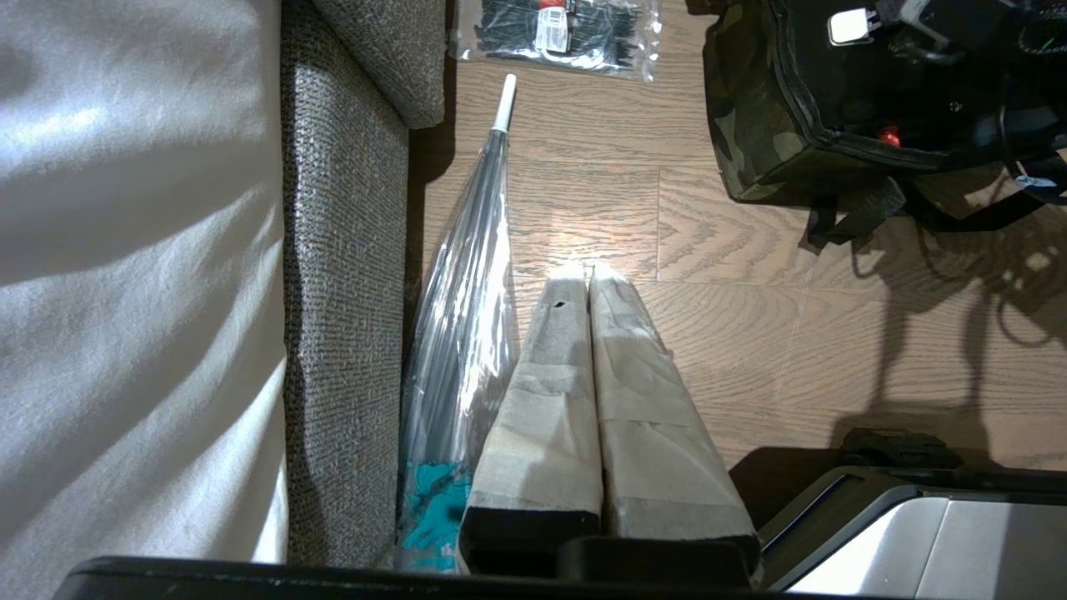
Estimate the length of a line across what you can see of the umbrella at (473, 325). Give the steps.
True size ≈ 10.7 cm
Opposite edges: (418, 314), (517, 334)
Apparent size = √((517 - 418)² + (334 - 314)²) = 101 px
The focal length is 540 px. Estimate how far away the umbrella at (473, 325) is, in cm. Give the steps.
Distance = focal length · true size / apparent size = 540 · 10.7 / 101 = 57.2 cm
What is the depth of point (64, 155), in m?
0.16
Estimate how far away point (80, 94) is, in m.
0.16
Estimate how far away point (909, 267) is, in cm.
60.5
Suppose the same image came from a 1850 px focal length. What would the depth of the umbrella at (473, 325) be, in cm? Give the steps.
Distance = focal length · true size / apparent size = 1850 · 10.7 / 101 = 196.0 cm
